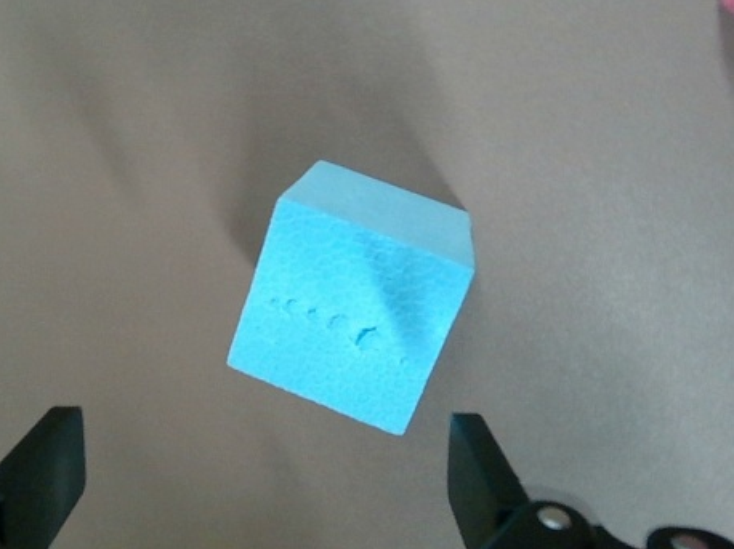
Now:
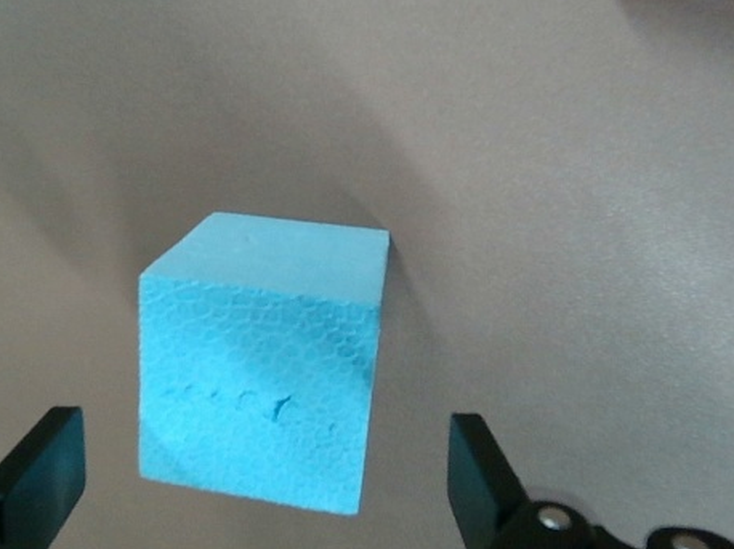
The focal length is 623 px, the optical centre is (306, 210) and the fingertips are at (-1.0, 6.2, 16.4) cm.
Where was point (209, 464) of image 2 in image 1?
[289, 367]
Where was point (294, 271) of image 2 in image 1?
[401, 226]
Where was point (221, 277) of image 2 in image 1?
[346, 216]
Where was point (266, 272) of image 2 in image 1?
[379, 221]
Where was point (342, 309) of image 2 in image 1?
[442, 266]
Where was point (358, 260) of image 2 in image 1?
[450, 230]
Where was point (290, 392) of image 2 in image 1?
[377, 323]
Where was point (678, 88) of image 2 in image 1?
out of view
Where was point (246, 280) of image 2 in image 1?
[365, 224]
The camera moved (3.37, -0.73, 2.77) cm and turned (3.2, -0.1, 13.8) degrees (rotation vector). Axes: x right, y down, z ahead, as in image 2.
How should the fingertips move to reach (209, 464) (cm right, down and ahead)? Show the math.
In image 1: (289, 367)
Lens distortion: small
Without the rotation = (289, 367) rotated by (-3.2, 0.1, -13.8) degrees = (333, 404)
Disparity in x = 333 - 209 = 124 px
Pixels from centre = 333 - 306 = 27 px
Depth = (focal length × move right - pixels from centre × move ahead) / disparity = (623 × 3.37 - 27 × 2.77) / 124 = (2099.51 - 74.79) / 124 = 2024.72 / 124 = 16.3 cm
Right of the camera = (x - centre x) × depth / focal length = (209 - 306) × 16.3 / 623 = -2.5 cm
Down from the camera = (y - centre y) × depth / focal length = (464 - 210) × 16.3 / 623 = 6.6 cm
From the fingertips = (right, down, depth) - fingertips = (-2.5, 6.6, 16.3) - (-1.0, 6.2, 16.4) = (-1.5, 0.4, -0.1) cm
Between the fingers? yes
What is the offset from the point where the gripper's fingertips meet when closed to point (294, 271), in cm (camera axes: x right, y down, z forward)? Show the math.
In image 1: (401, 226)
Lens distortion: small
Without the rotation = (401, 226) rotated by (-3.2, 0.1, -13.8) degrees = (408, 237)
Disparity in x = 408 - 294 = 114 px
Pixels from centre = 408 - 306 = 102 px
Depth = (focal length × move right - pixels from centre × move ahead) / disparity = (623 × 3.37 - 102 × 2.77) / 114 = (2099.51 - 282.54) / 114 = 1816.97 / 114 = 15.9 cm
Right of the camera = (x - centre x) × depth / focal length = (294 - 306) × 15.9 / 623 = -0.3 cm
Down from the camera = (y - centre y) × depth / focal length = (271 - 210) × 15.9 / 623 = 1.6 cm
From the fingertips = (right, down, depth) - fingertips = (-0.3, 1.6, 15.9) - (-1.0, 6.2, 16.4) = (0.7, -4.6, -0.5) cm
Between the fingers? no
